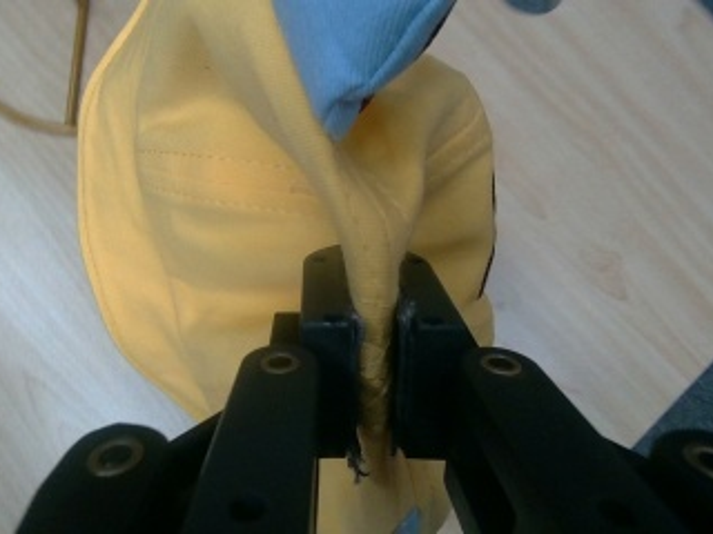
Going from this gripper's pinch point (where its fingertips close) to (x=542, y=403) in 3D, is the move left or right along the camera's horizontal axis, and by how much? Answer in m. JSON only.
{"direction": "right", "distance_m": 0.026}

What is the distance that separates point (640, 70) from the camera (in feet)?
1.085

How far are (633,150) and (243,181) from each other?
291 mm

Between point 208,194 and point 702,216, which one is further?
point 702,216

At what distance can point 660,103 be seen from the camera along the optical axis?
330 mm

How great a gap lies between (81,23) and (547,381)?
318mm

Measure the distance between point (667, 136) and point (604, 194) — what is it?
61 mm

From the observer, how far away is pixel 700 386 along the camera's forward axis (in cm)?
96.3

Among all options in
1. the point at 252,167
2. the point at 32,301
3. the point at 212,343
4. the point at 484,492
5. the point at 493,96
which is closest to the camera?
the point at 484,492

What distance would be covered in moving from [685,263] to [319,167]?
1.009 ft

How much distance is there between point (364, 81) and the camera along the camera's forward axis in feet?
0.258

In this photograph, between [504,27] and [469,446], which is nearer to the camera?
[469,446]

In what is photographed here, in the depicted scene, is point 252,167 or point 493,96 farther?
point 493,96

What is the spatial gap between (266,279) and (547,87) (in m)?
0.266

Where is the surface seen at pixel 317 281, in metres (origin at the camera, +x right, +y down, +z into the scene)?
(-0.008, 0.003, 0.093)

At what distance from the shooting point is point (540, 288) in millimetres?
295

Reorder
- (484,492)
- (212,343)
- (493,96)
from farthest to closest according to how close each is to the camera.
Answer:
1. (493,96)
2. (212,343)
3. (484,492)

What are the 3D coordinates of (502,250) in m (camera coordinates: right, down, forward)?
(0.085, -0.010, 0.294)

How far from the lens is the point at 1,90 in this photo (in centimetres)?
25.6

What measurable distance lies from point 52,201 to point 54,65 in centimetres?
8.2

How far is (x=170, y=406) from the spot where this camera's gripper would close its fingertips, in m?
0.178

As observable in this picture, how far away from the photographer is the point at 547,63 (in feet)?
1.048

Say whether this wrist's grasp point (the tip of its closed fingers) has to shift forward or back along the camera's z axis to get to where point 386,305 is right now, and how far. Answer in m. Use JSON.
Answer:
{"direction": "back", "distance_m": 0.024}

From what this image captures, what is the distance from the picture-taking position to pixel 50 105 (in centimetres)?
26.0

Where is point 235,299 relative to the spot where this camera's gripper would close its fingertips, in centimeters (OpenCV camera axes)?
(-3.3, 0.3, 2.2)

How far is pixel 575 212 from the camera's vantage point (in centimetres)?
30.6

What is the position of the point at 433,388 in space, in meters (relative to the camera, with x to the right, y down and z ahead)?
(0.012, 0.020, 0.081)
